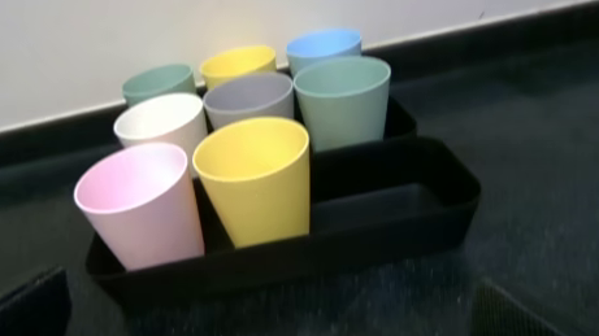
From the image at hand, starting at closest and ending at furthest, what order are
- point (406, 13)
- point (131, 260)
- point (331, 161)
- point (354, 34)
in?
point (131, 260), point (331, 161), point (354, 34), point (406, 13)

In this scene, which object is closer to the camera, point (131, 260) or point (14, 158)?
point (131, 260)

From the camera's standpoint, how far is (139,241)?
0.813 ft

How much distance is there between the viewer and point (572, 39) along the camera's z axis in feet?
1.794

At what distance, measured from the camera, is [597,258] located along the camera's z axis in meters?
0.278

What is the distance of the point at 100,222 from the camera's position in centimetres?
24.0

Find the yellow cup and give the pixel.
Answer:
(255, 177)

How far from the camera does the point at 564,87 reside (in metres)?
0.467

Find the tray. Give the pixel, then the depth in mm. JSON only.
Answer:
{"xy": [411, 197], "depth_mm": 343}

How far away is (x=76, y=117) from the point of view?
0.481m

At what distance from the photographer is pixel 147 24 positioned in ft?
1.526

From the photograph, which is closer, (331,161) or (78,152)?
(331,161)

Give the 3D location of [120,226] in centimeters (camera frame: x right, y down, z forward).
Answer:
(-10.6, 3.5, 23.9)

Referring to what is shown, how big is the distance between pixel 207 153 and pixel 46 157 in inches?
13.05

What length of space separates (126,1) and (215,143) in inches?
10.57

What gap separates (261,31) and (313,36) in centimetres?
7.3

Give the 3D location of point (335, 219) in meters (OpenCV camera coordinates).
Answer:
(0.027, 0.040, 0.333)

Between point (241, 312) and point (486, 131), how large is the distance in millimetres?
286

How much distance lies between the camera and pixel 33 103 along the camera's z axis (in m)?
0.484
